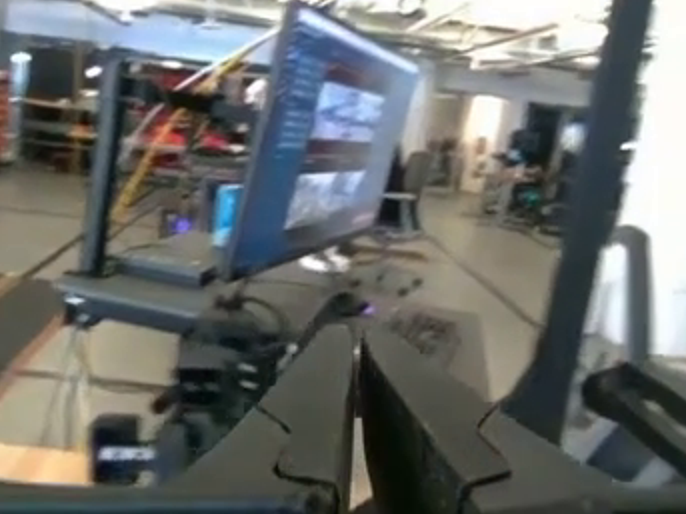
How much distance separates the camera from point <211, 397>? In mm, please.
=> It's about 567mm away.
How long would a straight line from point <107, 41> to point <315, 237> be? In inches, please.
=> That's roughly 202.8in.
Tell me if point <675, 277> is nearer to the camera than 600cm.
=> yes
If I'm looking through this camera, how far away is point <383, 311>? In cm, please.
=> Estimated at 150.9cm.
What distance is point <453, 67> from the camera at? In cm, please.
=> Estimated at 557.4cm.
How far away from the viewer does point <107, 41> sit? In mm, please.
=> About 5591mm.
